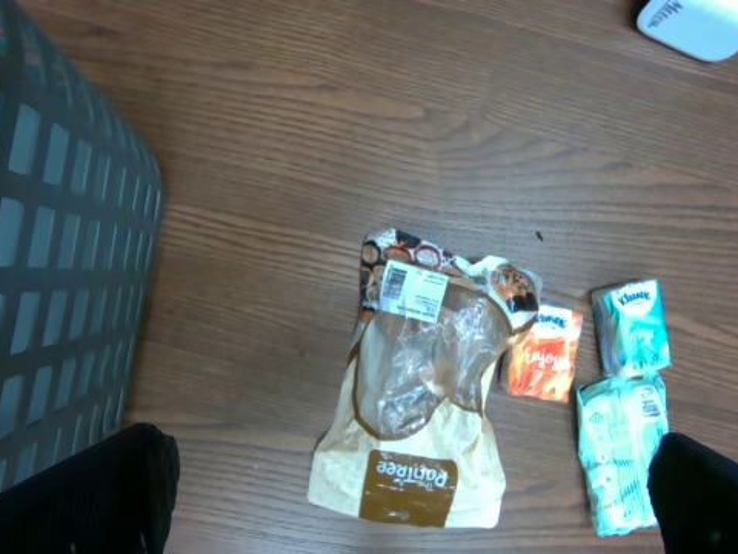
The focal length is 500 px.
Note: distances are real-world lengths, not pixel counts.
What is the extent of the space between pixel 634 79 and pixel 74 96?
0.41 meters

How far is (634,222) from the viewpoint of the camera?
1.342ft

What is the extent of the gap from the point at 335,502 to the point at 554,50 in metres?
0.41

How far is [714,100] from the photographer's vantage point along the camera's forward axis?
1.351 feet

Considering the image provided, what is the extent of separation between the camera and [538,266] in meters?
0.41

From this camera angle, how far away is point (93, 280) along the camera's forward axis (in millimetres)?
292

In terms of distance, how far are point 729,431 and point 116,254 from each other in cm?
50.1

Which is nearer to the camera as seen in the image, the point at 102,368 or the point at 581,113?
the point at 102,368

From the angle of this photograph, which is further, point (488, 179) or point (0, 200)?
point (488, 179)

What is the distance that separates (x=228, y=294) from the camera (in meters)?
0.41

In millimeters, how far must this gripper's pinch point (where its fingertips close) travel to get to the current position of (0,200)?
186

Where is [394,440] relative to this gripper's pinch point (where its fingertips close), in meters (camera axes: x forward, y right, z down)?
(0.278, 0.013, 0.089)

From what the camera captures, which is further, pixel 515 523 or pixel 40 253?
pixel 515 523

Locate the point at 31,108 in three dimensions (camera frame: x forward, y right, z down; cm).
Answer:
(20.3, -13.0, -6.5)

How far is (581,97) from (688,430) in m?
0.30

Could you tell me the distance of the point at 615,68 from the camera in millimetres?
411

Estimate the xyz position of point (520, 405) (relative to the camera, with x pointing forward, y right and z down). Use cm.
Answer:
(40.6, 12.7, 10.7)

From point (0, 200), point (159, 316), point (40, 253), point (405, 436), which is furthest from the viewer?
point (159, 316)

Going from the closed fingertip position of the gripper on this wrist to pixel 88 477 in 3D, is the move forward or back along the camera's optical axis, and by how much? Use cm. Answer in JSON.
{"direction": "back", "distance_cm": 1.8}

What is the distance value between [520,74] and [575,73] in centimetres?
4.9

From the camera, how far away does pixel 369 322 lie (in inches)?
15.38

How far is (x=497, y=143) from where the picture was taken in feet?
1.34

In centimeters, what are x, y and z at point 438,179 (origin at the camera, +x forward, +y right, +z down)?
(40.8, 5.8, -8.0)

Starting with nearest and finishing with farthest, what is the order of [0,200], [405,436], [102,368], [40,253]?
[0,200] → [40,253] → [102,368] → [405,436]

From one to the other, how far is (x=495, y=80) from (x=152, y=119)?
0.28 meters

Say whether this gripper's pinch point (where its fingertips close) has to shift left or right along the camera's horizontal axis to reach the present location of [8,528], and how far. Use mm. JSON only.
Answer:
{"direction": "left", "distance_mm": 50}

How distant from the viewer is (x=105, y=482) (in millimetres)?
81
